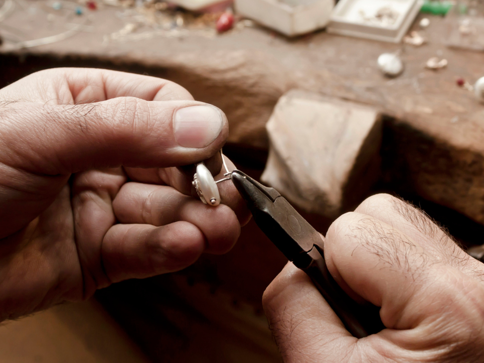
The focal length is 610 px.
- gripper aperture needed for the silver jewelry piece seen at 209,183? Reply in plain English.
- The silver jewelry piece seen at 209,183 has a width of 0.011 metres.
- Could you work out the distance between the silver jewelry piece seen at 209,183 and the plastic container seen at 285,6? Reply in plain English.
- The segment joining the silver jewelry piece seen at 209,183 and the plastic container seen at 285,6 has a length of 0.197 metres.
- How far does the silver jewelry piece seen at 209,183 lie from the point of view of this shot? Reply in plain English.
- The silver jewelry piece seen at 209,183 appears at a camera distance of 0.187 metres.
